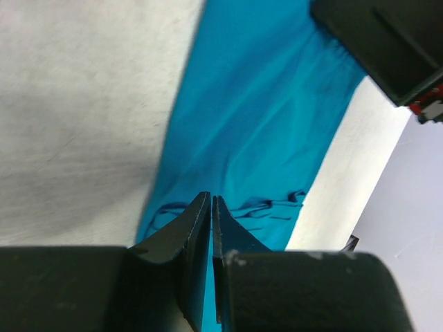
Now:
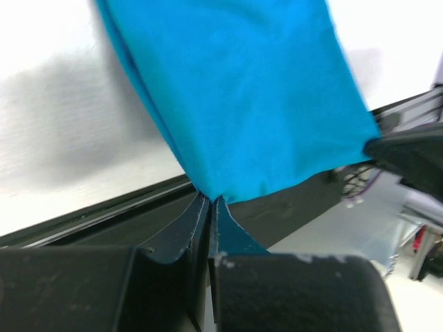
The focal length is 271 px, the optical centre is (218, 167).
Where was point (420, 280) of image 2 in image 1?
out of view
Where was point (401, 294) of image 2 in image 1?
out of view
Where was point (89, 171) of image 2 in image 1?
out of view
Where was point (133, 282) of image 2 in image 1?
on the gripper
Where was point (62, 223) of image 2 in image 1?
out of view
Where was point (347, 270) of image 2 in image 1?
on the gripper
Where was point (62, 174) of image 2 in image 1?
out of view
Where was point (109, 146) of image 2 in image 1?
out of view
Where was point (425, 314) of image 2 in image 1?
out of view
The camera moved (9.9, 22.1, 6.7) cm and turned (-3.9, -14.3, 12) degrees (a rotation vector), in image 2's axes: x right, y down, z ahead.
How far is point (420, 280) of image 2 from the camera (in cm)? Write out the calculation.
In image 1: out of view, so can't triangulate
Estimated depth ≈ 120.6 cm
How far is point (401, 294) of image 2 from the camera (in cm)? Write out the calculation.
In image 1: out of view, so can't triangulate
Estimated depth ≈ 115.5 cm
